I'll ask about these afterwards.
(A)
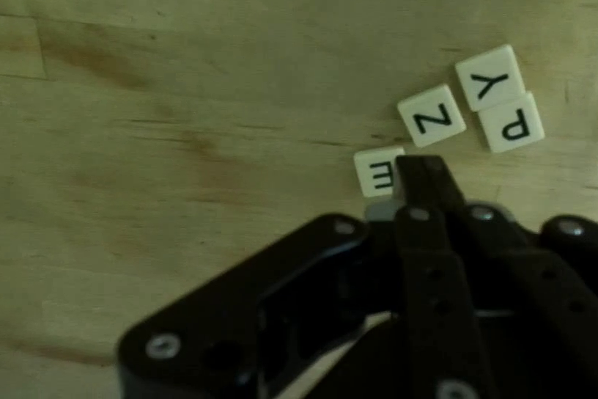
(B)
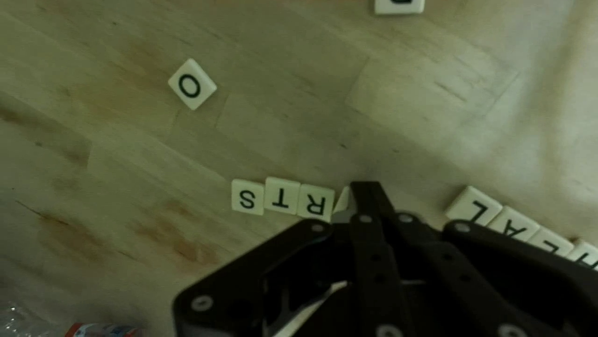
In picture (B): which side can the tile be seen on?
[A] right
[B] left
[B]

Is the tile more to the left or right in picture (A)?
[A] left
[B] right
[B]

